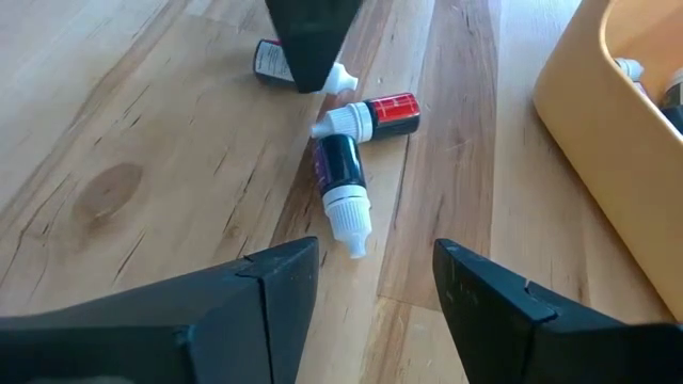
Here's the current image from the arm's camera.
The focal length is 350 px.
Prompt: in the picture, is the red-labelled bottle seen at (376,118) down or up relative to the white cap seen at (345,198)?
Response: up

Prompt: Is the red-labelled bottle more than 30mm wide from edge to edge?
Response: no

Prompt: Is the white cap seen at (345,198) narrow enough to fit between the fingers when they open to 30mm?
Response: yes

